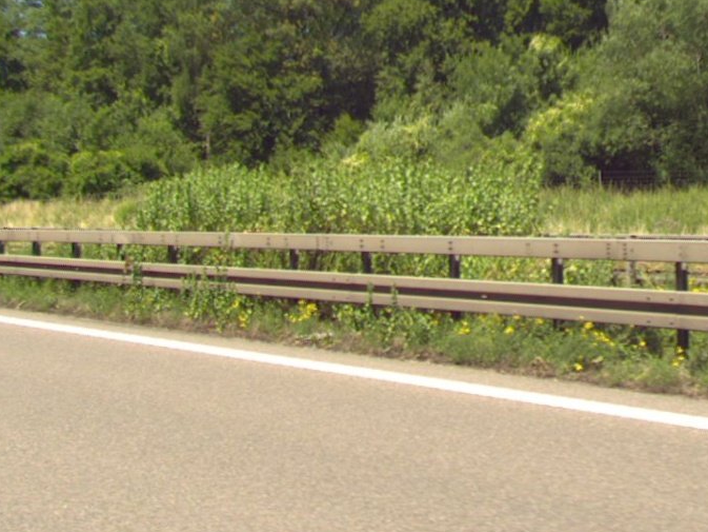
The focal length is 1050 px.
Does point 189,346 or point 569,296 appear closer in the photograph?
point 569,296

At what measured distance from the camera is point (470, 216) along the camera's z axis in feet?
42.3

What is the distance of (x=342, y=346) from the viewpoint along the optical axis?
1094 centimetres

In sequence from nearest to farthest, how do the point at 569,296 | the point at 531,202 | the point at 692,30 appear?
the point at 569,296
the point at 531,202
the point at 692,30

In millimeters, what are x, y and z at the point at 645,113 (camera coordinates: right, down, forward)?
(11730, -5934, 41122)

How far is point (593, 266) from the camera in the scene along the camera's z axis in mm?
10514

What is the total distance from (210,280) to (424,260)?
302 centimetres

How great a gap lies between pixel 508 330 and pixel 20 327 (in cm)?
722

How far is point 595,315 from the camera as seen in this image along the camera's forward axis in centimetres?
899

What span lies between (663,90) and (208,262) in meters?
34.4

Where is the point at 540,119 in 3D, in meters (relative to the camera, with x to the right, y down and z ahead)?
(8.75, -6.64, 48.28)

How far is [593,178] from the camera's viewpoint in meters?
41.9

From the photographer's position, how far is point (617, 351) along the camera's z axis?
8836 millimetres

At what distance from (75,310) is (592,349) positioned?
8.76m

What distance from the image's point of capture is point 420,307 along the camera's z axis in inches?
411

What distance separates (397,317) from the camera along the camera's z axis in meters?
10.5

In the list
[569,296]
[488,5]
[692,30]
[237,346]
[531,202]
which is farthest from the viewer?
[488,5]

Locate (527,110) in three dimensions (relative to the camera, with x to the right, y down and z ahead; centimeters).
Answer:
(838, -725, 4948)

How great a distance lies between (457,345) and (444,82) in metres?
58.5

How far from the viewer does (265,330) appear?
12183mm

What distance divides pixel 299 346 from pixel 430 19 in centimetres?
6609

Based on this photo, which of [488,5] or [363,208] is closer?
[363,208]

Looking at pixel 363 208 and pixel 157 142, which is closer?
pixel 363 208
